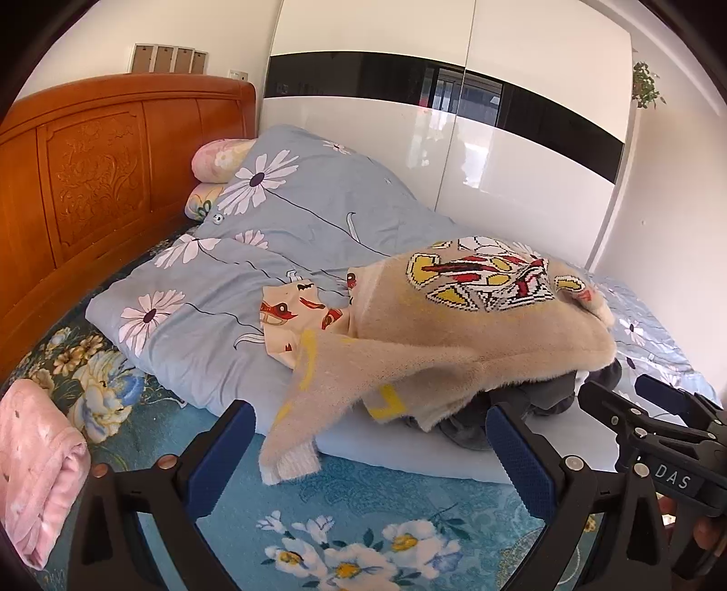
Q: Quick one: depth of the spot at <403, 293>? I need it in cm.
A: 34.3 centimetres
Q: Quick one: depth of the spot at <333, 202>? I need it in cm.
A: 69.8 centimetres
Q: Quick one: depth of the spot at <416, 204>? I need it in cm.
A: 101.6 centimetres
Q: Quick one: depth of the spot at <492, 333>? I need it in cm.
A: 25.4 centimetres
